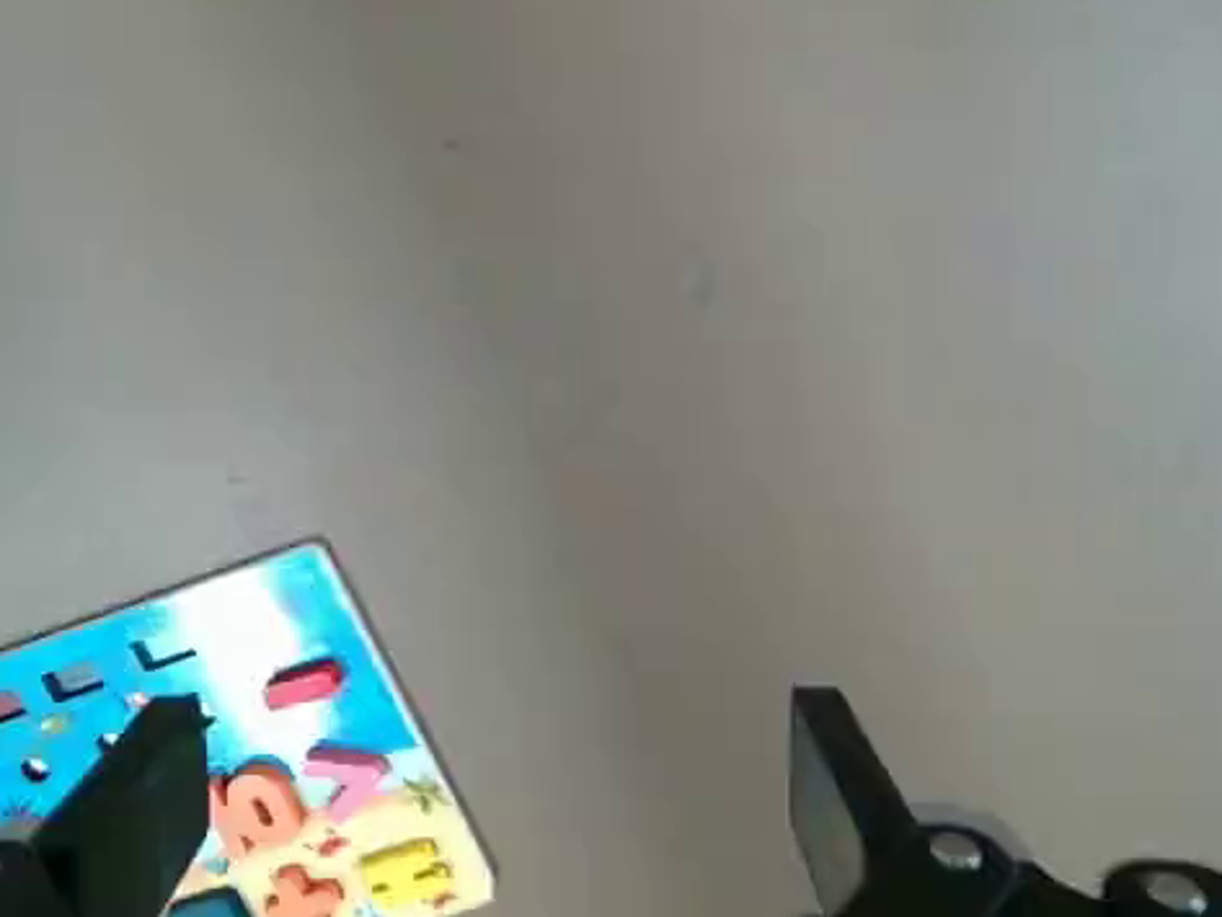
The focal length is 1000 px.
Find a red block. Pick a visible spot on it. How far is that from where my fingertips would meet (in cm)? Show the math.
Where the fingertips would meet: at (506, 695), depth ~ 15.6 cm
Red block: at (319, 678), depth ~ 40.6 cm
Ahead = object depth - fingertip depth = 40.6 - 15.6 = 25.0 cm
Right of the fingertips ~ -9.0 cm
Down from the fingertips ~ 8.1 cm
Distance = sqrt(ahead**2 + right**2 + down**2) = sqrt(25.0**2 + (-9.0)**2 + 8.1**2) = 27.8 cm
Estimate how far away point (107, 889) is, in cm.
10.9
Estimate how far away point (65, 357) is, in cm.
38.0
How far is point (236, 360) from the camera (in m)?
0.38
